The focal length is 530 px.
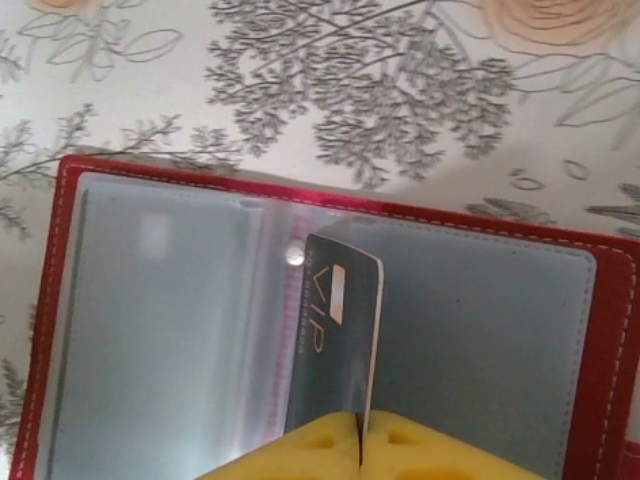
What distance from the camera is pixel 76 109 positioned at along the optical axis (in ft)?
0.54

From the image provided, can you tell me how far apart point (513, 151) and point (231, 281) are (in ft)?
0.25

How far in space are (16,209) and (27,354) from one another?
0.152ft

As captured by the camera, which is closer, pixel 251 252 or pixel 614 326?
pixel 614 326

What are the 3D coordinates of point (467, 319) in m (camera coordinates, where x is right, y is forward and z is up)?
(0.032, 0.115, -0.017)

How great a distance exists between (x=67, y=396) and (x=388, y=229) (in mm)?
107

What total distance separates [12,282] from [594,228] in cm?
17.1

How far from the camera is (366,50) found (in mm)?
129

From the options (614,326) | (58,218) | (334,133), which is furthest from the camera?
(58,218)

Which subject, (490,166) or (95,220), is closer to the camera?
(490,166)

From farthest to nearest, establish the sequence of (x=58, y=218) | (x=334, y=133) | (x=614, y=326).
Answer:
(x=58, y=218) → (x=334, y=133) → (x=614, y=326)

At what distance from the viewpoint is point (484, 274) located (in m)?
0.11

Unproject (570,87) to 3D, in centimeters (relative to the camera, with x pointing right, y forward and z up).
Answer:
(5.4, 11.1, 3.3)

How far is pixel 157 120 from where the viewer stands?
154mm

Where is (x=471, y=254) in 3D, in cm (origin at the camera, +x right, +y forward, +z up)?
(3.3, 11.5, -0.3)

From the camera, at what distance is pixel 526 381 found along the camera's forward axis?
0.361 feet

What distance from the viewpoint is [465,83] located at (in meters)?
0.12

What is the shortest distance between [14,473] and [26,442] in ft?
0.04

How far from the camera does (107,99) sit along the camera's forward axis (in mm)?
161

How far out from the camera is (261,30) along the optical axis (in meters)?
0.14

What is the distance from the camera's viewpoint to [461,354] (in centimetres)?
11.5

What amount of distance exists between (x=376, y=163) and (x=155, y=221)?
2.40 inches

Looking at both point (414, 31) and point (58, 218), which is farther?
point (58, 218)
